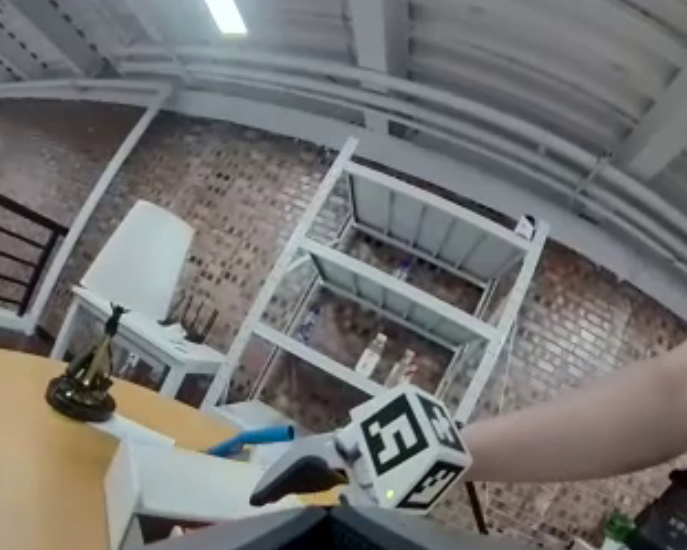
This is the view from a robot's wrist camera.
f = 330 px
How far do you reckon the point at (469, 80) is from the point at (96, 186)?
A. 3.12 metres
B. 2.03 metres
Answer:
A.
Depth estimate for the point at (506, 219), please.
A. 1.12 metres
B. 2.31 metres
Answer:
B.
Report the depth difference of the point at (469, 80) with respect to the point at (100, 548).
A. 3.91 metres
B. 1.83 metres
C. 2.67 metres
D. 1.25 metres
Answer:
B.
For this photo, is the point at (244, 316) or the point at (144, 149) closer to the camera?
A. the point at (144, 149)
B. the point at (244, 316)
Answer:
B.
